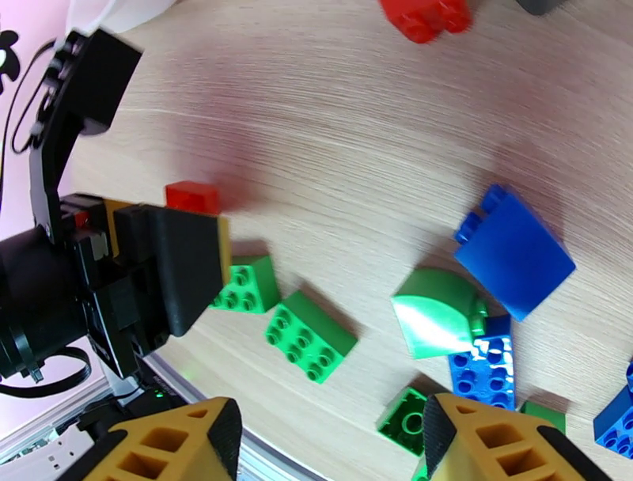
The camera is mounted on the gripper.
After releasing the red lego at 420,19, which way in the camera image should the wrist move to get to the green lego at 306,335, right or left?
left
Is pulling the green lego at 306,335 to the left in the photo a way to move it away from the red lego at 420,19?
yes
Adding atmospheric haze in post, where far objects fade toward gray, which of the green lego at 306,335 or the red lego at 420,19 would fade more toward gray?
the green lego
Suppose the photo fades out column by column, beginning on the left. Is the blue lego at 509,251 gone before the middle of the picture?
no
